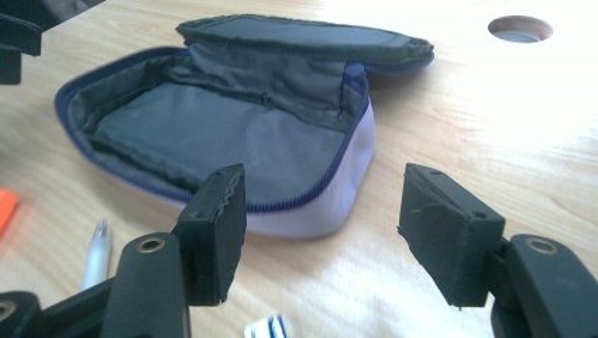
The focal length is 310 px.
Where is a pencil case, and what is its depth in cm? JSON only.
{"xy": [250, 97], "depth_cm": 24.5}
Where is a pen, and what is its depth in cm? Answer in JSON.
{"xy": [100, 244], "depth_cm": 17.7}
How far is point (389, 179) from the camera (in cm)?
18.8
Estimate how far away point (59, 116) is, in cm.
20.4
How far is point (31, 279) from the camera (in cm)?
17.8
